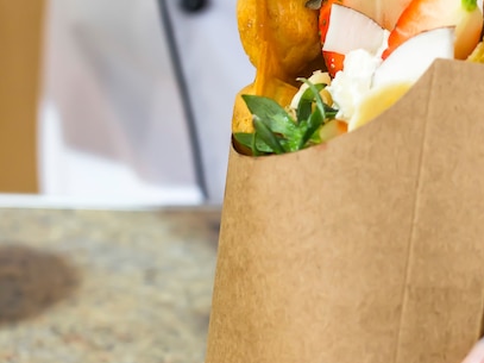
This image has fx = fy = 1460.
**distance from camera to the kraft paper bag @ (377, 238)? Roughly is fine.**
Somewhere near 385 millimetres.

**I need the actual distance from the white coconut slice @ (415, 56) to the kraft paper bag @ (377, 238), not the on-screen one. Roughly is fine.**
That's roughly 49 millimetres.

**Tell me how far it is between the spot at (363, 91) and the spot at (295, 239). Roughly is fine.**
They're about 44 millimetres apart.

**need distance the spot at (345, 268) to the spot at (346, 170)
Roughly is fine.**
About 27 millimetres.

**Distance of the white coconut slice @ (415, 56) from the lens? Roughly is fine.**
Looks like 393 millimetres.

